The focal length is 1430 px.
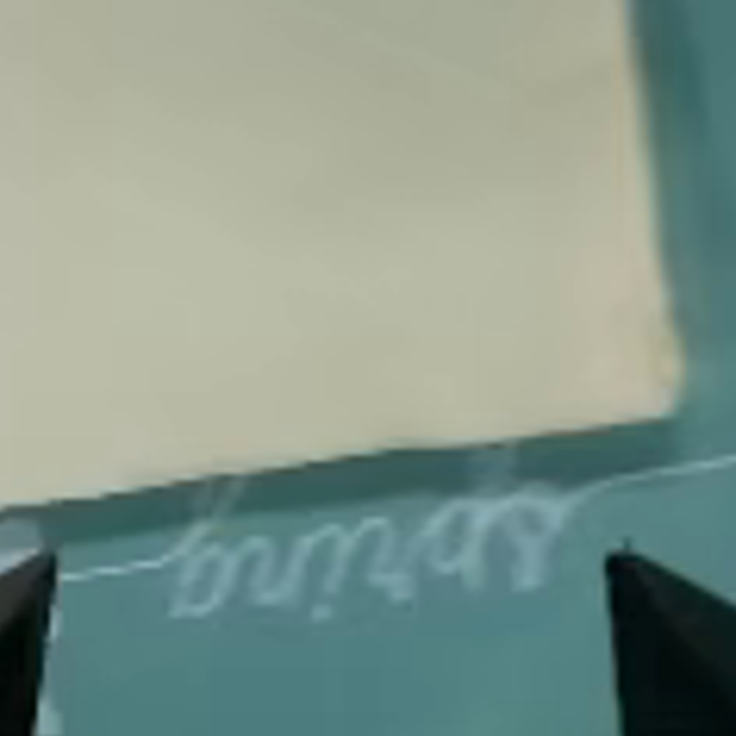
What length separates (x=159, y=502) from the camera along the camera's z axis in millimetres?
321

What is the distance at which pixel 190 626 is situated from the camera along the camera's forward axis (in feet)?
1.06

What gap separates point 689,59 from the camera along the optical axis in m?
0.25

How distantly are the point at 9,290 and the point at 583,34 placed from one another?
5.86 inches

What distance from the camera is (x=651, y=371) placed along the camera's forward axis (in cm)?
26.4

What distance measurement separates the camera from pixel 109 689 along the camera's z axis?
13.31 inches

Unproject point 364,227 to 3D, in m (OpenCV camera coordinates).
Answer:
(-0.001, -0.028, 0.286)

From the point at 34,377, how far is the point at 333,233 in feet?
0.29

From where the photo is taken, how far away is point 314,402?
29.8 centimetres

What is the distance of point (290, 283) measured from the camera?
0.30 metres

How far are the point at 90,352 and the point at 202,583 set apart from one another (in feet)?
0.19

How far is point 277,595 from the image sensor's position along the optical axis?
31.1cm

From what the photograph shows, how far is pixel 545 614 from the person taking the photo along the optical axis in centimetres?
28.3

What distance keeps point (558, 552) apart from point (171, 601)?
3.73 inches

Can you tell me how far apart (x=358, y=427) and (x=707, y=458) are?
71 millimetres

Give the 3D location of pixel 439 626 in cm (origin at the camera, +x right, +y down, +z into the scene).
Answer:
(1.5, 5.3, 29.4)

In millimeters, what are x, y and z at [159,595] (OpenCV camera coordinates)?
(-48, 52, 326)

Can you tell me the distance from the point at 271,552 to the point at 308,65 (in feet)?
0.34
